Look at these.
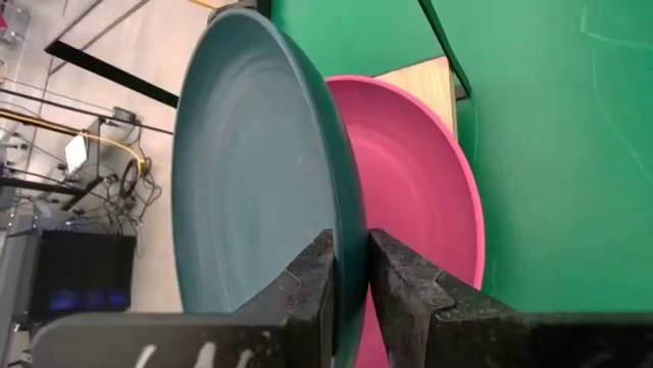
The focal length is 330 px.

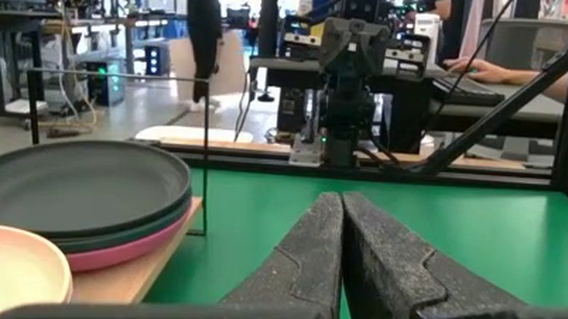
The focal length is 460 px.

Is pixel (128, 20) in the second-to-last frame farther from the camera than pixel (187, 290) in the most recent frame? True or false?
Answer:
True.
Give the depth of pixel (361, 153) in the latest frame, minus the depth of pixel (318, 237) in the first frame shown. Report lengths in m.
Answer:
0.704 m.
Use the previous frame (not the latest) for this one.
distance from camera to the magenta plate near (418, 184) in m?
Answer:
0.169 m.
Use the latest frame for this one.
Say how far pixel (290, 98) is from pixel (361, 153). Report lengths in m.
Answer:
0.387 m.
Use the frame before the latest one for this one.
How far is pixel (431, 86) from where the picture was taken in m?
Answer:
0.166 m.
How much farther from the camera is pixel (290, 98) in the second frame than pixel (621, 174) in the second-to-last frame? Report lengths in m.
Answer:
0.986 m.
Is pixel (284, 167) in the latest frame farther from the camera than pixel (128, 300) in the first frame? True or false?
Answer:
False.
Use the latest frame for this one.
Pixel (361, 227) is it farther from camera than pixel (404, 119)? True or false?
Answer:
False.
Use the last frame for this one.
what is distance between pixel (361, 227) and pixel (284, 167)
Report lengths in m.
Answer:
0.651 m.
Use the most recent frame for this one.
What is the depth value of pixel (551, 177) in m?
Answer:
0.711 m.
